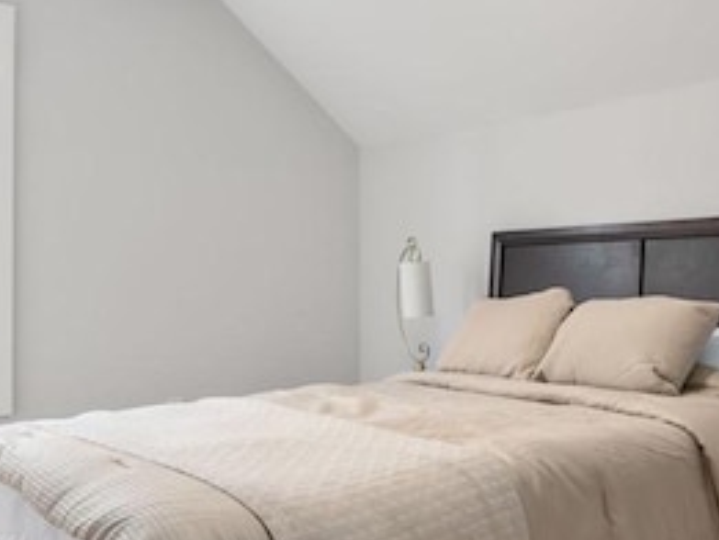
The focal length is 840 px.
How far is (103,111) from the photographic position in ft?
13.7

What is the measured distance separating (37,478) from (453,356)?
1.82 metres

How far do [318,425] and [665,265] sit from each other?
1.69 m

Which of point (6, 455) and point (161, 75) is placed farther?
point (161, 75)

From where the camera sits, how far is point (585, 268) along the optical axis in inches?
140

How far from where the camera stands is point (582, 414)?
7.92ft

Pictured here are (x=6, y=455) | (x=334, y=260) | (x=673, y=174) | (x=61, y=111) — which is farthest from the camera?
(x=334, y=260)

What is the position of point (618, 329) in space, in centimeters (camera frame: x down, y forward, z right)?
(21, 281, 90)

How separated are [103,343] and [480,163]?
1.99 m

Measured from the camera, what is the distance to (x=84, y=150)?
4.12m

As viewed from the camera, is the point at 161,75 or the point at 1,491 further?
the point at 161,75

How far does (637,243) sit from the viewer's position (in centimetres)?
334

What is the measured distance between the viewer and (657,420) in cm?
229

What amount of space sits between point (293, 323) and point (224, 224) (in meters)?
0.66

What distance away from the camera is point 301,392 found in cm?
289

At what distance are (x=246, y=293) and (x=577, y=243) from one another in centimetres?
182

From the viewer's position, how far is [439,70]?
4.04 m

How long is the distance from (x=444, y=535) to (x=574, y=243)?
222 cm

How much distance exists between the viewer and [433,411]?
254 centimetres

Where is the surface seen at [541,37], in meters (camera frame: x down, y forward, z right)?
(-0.97, 3.49, 0.77)

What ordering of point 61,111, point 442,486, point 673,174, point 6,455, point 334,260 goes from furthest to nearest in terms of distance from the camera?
point 334,260
point 61,111
point 673,174
point 6,455
point 442,486

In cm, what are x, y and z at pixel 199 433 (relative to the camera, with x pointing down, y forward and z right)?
(42, 222, -39)

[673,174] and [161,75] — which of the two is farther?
[161,75]
